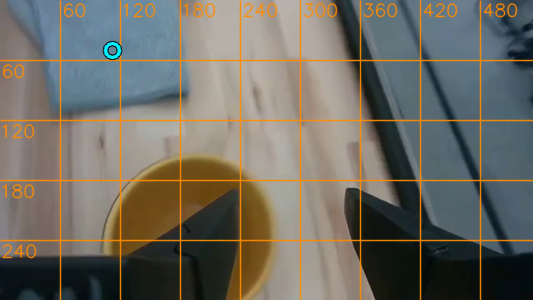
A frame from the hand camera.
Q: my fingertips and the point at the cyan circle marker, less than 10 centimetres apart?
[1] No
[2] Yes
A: 1
